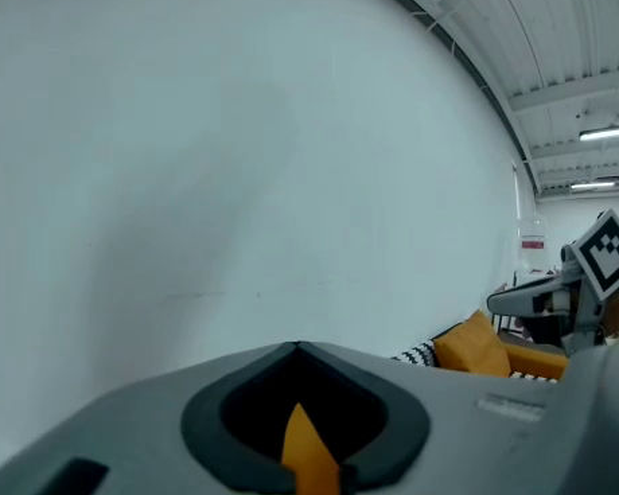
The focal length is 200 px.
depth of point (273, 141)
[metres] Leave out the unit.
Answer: 0.435
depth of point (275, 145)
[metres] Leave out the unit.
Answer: 0.437
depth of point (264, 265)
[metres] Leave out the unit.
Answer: 0.434
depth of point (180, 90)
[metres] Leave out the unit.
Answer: 0.321
